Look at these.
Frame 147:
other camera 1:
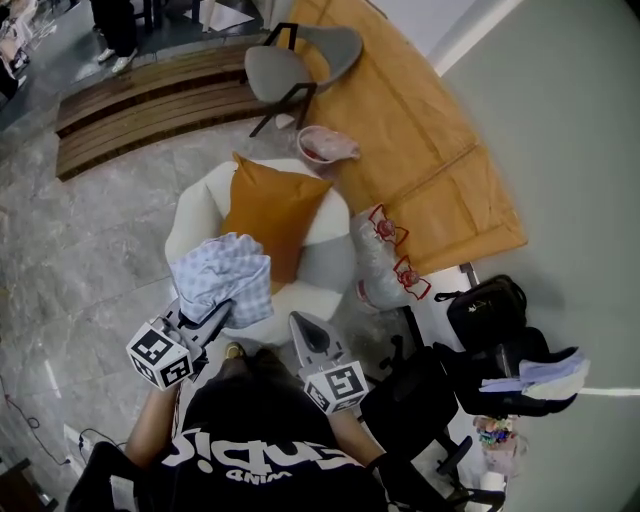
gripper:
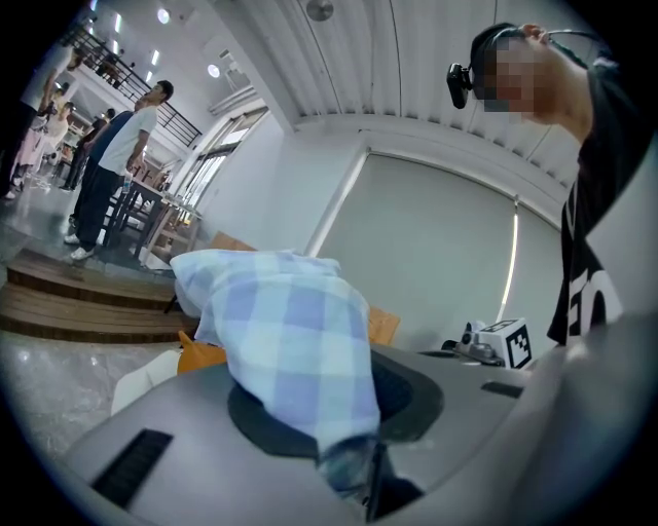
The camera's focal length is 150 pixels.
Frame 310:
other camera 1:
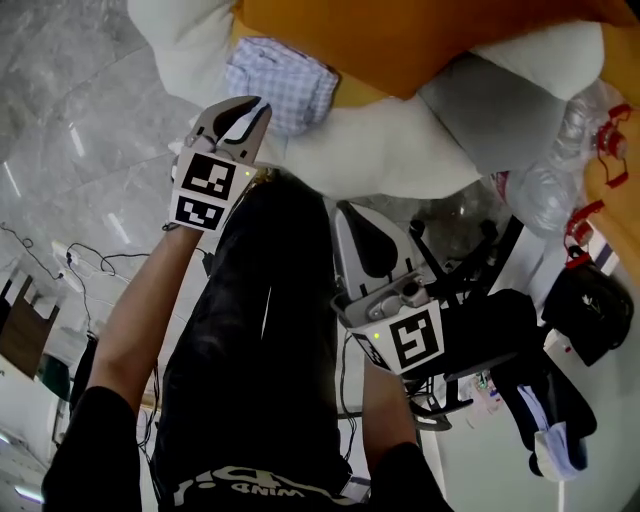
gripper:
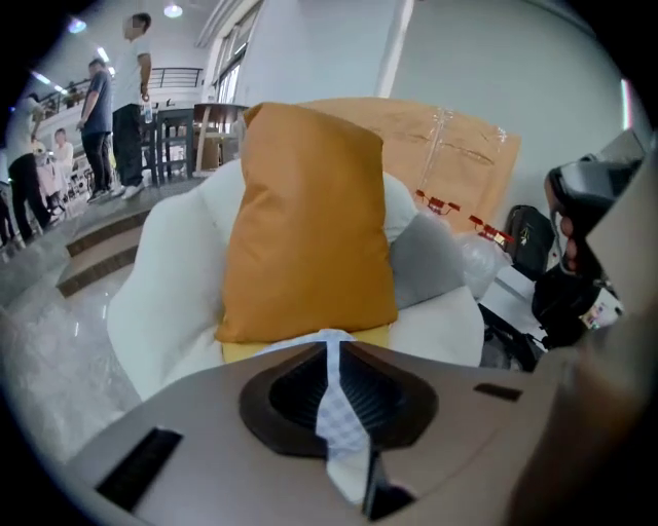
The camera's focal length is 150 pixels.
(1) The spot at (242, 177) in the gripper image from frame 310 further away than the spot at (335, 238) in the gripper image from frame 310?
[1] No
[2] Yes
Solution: 2
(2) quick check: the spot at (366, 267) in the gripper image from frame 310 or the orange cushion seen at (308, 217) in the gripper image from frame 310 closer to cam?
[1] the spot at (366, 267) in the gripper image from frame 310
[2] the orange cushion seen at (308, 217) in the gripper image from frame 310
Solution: 2
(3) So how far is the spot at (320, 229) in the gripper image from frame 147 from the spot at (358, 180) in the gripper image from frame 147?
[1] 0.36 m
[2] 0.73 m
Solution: 2
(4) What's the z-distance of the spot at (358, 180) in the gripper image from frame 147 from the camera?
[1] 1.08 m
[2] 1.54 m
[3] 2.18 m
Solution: 2
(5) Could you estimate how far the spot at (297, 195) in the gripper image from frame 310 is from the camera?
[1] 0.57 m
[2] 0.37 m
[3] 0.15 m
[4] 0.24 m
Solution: 4
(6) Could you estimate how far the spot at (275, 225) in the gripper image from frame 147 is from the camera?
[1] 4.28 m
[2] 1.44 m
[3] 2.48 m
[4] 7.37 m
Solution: 2
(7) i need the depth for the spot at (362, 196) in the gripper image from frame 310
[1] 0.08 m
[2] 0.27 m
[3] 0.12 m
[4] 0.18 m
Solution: 2
